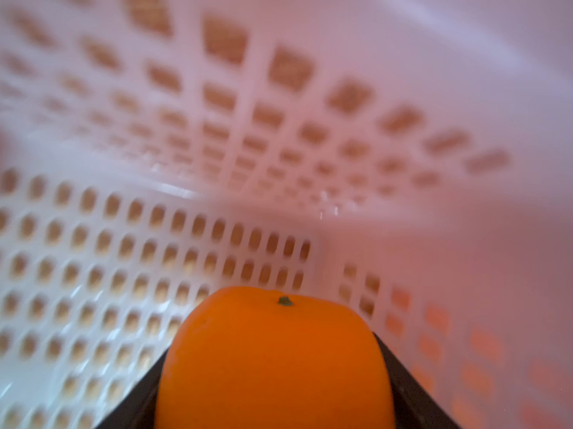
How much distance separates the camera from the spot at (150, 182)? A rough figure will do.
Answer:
4 in
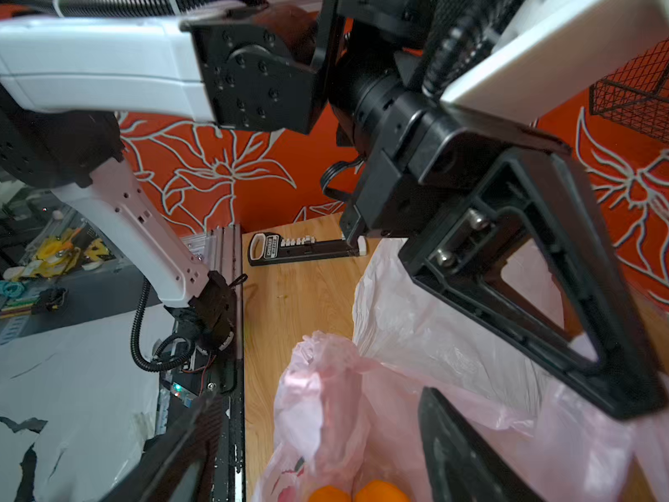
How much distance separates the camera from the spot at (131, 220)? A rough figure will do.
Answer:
12 in
